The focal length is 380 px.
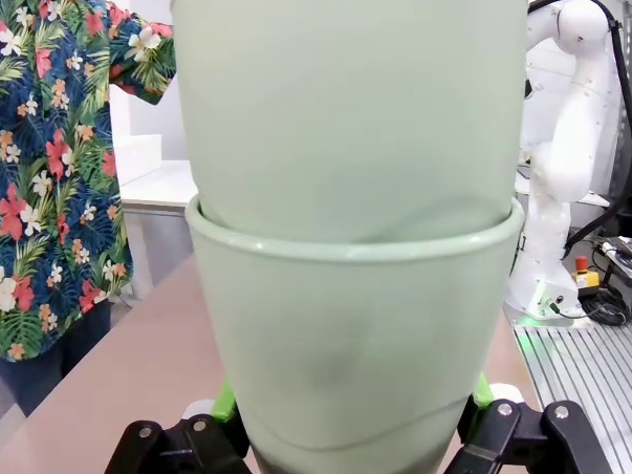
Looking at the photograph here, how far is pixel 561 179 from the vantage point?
2.161 ft

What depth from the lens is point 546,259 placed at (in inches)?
30.11

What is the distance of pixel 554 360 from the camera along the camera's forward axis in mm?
655

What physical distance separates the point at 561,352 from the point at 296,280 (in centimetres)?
84.4

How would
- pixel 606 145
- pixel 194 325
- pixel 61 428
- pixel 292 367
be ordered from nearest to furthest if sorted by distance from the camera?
pixel 292 367 → pixel 61 428 → pixel 194 325 → pixel 606 145

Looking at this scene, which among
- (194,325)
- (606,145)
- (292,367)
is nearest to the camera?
(292,367)

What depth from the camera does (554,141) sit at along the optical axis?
675 millimetres

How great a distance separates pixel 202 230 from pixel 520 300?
917 millimetres

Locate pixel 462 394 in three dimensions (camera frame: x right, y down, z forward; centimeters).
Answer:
(3.7, 3.9, 8.5)

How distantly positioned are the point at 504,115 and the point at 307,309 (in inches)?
1.99

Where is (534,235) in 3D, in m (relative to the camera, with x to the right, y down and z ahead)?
(0.497, -0.006, 0.771)

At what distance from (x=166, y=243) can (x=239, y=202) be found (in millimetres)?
2257

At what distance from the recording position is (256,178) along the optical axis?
0.063 metres

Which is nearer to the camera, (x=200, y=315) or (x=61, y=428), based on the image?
(x=61, y=428)

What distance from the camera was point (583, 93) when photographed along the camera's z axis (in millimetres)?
619

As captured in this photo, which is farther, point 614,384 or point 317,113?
point 614,384

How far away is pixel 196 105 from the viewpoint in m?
0.065

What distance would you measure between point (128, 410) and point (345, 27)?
45.1 cm

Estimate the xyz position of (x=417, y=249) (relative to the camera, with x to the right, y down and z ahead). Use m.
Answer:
(0.017, 0.002, 0.062)

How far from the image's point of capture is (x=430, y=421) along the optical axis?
8.3cm

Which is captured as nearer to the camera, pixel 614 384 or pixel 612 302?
pixel 614 384

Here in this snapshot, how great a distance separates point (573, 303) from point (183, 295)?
87.7 centimetres

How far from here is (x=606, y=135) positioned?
3.033 m
